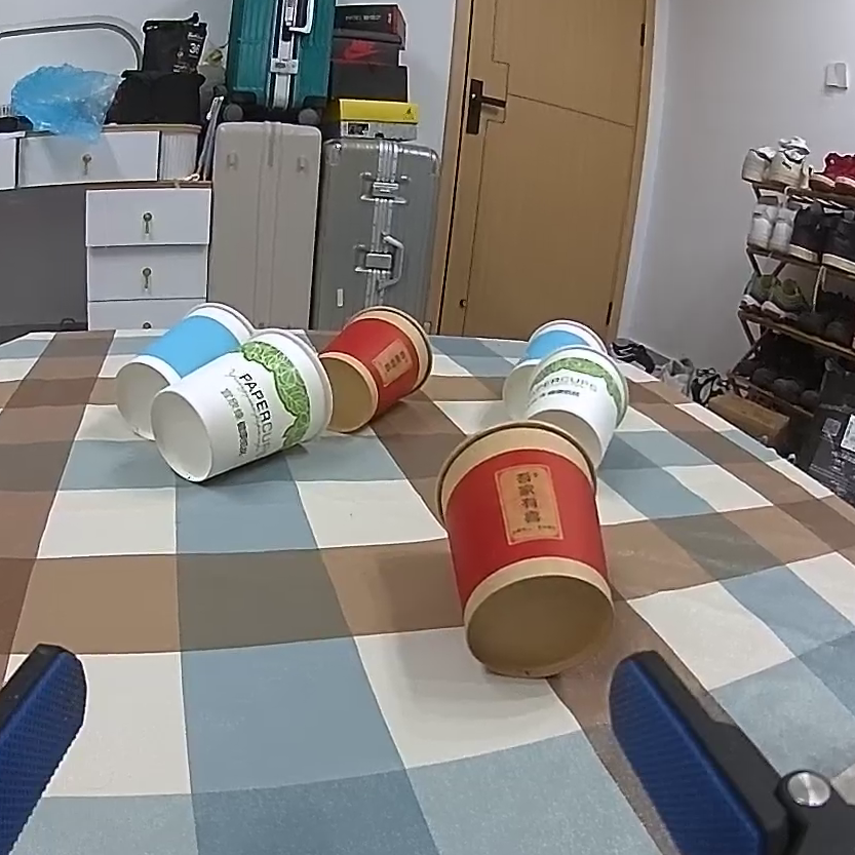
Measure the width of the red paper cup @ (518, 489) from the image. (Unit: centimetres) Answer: Around 6.2 cm across.
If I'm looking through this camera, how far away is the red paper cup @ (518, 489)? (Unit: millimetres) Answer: I'd say 250 mm.
